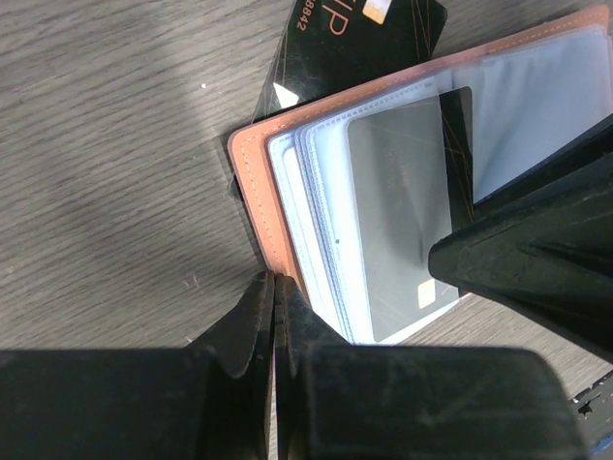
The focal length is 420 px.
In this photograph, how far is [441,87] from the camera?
0.479 ft

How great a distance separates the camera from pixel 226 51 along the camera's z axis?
0.399 feet

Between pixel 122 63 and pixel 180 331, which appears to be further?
pixel 180 331

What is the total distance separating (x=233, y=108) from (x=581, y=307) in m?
0.120

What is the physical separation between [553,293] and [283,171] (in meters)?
0.091

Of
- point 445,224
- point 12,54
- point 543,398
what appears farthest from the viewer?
point 445,224

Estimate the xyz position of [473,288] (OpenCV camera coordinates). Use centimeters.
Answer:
(5.8, 2.0, 15.0)

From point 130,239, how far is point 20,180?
3.4cm

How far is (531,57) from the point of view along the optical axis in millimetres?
161

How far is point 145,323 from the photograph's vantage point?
13.7 cm

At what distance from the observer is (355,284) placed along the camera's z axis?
153mm

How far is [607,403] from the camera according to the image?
29.3 cm

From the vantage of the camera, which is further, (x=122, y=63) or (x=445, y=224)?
(x=445, y=224)

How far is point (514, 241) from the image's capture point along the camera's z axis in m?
0.131

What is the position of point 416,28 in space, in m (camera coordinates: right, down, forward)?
(0.038, -0.069, 0.146)

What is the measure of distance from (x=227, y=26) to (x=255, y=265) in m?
0.077

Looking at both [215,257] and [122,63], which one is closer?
[122,63]

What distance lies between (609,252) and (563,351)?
16.2cm

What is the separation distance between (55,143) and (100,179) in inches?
0.58

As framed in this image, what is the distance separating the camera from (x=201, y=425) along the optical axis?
0.115ft

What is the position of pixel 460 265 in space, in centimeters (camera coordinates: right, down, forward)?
(5.3, 1.2, 14.8)

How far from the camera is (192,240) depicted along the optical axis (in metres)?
0.135

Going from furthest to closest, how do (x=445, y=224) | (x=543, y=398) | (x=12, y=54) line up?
(x=445, y=224)
(x=12, y=54)
(x=543, y=398)
